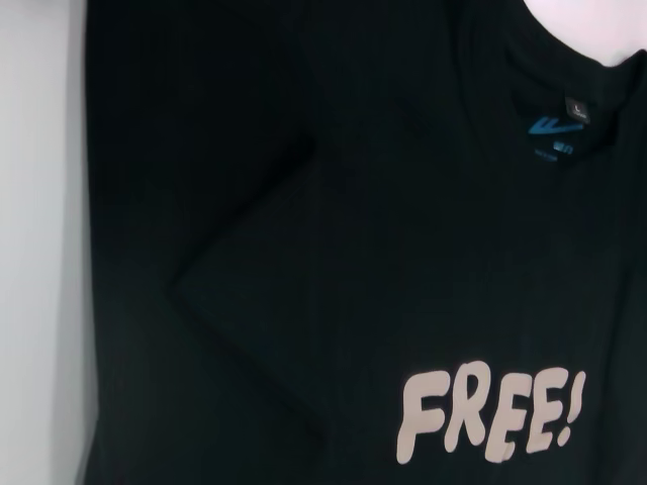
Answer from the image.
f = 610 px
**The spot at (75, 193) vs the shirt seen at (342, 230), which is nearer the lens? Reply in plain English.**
Measured from the camera, the closer of the spot at (75, 193) and the shirt seen at (342, 230) is the spot at (75, 193).

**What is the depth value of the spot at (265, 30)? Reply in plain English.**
Looking through the camera, the spot at (265, 30) is about 23.2 centimetres away.

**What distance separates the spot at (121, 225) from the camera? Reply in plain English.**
Seen from the camera, the spot at (121, 225) lies at a depth of 21.3 centimetres.

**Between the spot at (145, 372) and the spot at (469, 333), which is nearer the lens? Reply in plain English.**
Of the spot at (469, 333) and the spot at (145, 372), the lower depth value goes to the spot at (145, 372).

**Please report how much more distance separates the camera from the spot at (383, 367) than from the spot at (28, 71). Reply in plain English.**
Compared with the spot at (28, 71), the spot at (383, 367) is farther from the lens by 11.0 centimetres.

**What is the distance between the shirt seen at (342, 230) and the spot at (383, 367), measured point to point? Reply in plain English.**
The distance of the shirt seen at (342, 230) from the spot at (383, 367) is about 7.7 centimetres.

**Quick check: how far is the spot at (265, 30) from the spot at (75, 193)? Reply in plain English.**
From the spot at (265, 30) to the spot at (75, 193) it is 9.2 centimetres.

